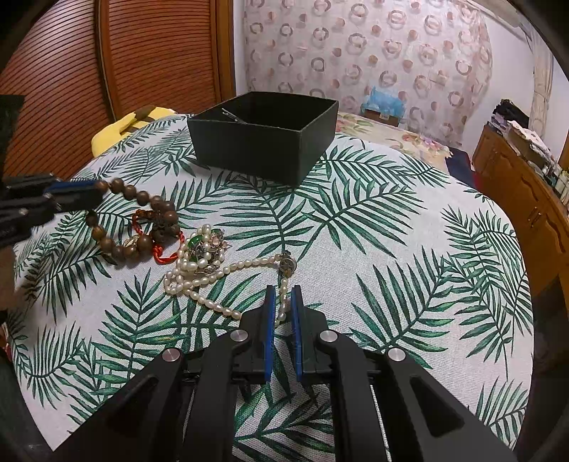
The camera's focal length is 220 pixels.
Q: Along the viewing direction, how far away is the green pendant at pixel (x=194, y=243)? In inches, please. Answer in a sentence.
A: In camera coordinates, the green pendant at pixel (x=194, y=243) has a depth of 5.7 in.
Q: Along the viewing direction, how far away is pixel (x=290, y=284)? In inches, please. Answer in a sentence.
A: In camera coordinates, pixel (x=290, y=284) has a depth of 5.4 in.
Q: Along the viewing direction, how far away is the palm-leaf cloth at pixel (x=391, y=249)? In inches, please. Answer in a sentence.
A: In camera coordinates, the palm-leaf cloth at pixel (x=391, y=249) has a depth of 6.0 in.
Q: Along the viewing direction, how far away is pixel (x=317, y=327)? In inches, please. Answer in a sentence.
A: In camera coordinates, pixel (x=317, y=327) has a depth of 3.5 in.
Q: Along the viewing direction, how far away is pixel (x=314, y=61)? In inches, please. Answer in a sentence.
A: In camera coordinates, pixel (x=314, y=61) has a depth of 58.1 in.
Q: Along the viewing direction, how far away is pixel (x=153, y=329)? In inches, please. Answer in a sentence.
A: In camera coordinates, pixel (x=153, y=329) has a depth of 4.5 in.
